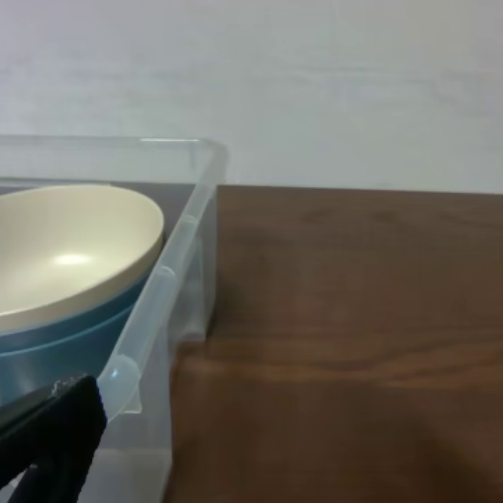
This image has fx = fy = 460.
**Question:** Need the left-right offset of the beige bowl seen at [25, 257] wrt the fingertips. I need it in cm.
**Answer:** 21.3 to the left

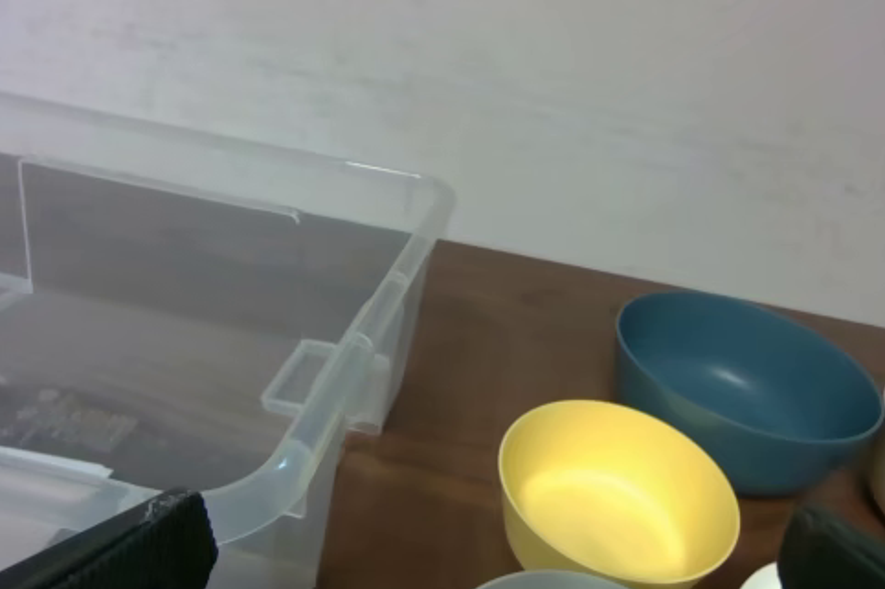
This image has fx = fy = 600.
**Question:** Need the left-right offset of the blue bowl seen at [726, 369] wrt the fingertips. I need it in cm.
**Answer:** 17.9 to the right

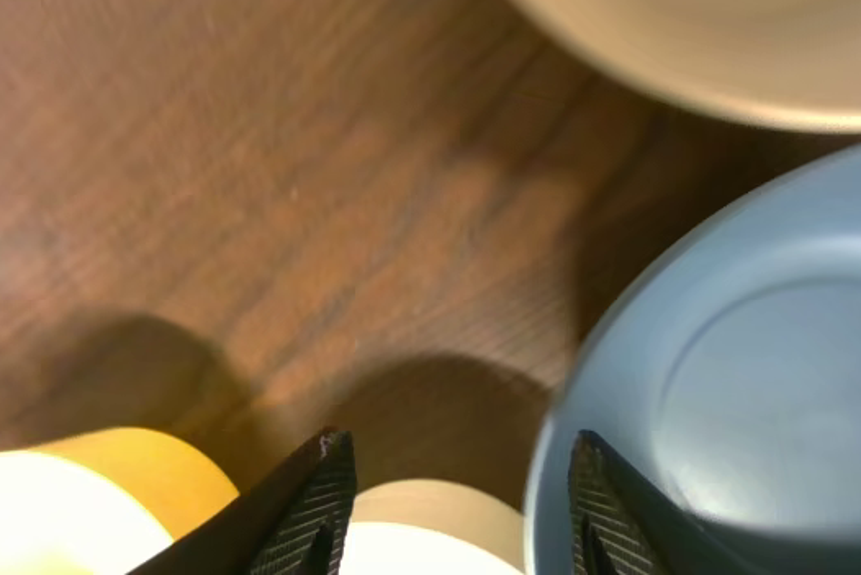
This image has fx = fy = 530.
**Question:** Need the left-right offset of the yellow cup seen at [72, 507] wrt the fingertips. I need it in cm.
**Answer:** 12.3 to the left

